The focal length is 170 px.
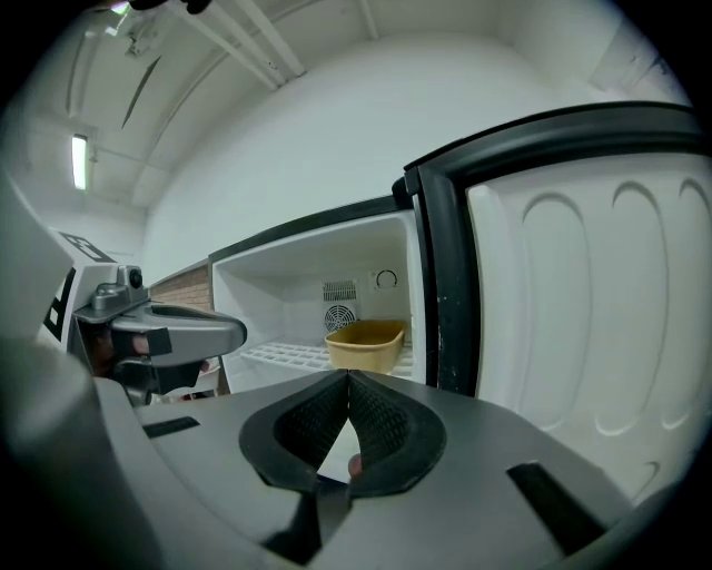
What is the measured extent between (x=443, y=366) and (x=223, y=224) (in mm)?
1322

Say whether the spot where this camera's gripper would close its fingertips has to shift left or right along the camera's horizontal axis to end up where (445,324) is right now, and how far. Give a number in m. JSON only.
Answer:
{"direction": "right", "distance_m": 0.066}

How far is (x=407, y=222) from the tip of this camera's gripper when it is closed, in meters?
0.14

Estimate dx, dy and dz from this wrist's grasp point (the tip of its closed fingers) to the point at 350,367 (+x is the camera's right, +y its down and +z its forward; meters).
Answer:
(0.002, 0.070, 0.129)

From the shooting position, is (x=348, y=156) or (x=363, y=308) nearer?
(x=363, y=308)

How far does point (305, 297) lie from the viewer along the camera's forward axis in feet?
1.51

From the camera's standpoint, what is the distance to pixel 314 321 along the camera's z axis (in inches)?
17.59

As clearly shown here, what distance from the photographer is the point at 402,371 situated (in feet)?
0.73

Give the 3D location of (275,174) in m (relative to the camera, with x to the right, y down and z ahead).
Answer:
(-0.428, -0.603, 0.765)

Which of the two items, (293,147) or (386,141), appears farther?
(293,147)

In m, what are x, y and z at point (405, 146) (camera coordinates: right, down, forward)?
(0.211, -0.574, 0.562)

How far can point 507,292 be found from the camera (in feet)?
0.25

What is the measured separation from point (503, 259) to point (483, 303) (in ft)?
0.09

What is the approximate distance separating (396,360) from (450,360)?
0.16m

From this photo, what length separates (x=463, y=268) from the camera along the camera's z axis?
9.1 cm

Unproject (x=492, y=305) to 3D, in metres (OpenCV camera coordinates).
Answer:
(0.078, 0.011, 0.079)

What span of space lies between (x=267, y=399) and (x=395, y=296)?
0.34 meters

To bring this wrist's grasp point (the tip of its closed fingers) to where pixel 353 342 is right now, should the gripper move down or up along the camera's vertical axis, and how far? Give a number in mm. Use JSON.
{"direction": "down", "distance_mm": 64}

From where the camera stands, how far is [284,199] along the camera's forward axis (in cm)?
74.3

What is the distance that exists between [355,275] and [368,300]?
0.07m

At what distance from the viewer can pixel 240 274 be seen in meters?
0.34

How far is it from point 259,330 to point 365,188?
0.62 meters

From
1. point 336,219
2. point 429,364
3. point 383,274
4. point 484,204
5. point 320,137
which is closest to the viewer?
point 484,204

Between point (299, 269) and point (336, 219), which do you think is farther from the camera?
point (299, 269)

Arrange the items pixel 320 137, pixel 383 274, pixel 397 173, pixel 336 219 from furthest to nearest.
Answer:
pixel 320 137, pixel 397 173, pixel 383 274, pixel 336 219

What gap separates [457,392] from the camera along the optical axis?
0.09 m

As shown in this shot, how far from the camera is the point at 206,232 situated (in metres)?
1.00
